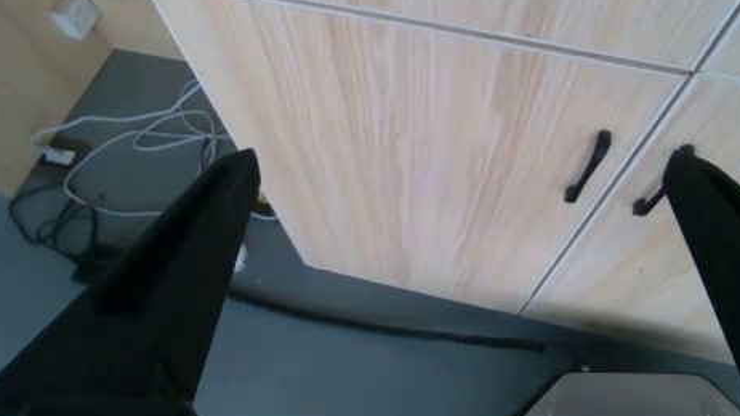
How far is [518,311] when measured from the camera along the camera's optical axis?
0.975 metres

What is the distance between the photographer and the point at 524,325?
1.014m

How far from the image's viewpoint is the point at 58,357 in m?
0.079

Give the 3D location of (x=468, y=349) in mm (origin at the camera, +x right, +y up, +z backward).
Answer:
(189, -268, -1013)

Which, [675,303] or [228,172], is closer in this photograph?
[228,172]

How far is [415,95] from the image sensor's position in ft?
1.571

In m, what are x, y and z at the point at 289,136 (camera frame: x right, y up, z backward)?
(-0.089, 0.081, -0.614)

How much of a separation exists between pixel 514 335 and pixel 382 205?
0.465 m

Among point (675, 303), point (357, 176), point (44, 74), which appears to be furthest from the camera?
point (44, 74)

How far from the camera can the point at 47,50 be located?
3.937 feet

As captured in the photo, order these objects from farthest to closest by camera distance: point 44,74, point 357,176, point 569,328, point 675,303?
1. point 44,74
2. point 569,328
3. point 675,303
4. point 357,176

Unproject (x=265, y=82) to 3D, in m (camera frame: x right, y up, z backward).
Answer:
(-0.100, 0.122, -0.529)

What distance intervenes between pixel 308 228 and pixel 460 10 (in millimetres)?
544

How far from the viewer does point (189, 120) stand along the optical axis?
1.245 m

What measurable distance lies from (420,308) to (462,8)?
75.8 centimetres

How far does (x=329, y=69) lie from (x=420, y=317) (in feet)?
2.189

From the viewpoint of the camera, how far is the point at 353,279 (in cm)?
108.6

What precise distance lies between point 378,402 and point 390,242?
0.341 meters

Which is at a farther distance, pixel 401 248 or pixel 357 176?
pixel 401 248

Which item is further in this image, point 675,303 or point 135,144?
point 135,144

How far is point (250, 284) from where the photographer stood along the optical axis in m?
1.103

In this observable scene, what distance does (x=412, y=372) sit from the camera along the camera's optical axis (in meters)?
1.008

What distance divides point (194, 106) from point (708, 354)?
117.0 centimetres
